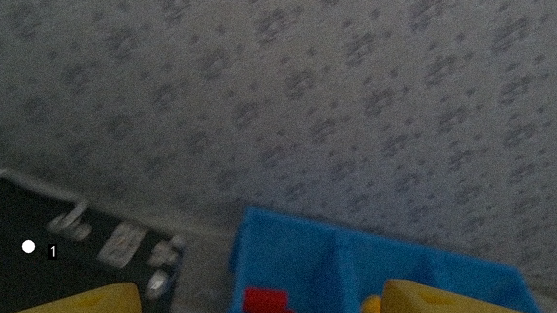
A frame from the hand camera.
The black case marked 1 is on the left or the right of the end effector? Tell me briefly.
My answer: left.
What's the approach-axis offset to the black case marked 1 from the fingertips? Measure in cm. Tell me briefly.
About 19.5 cm along the axis.
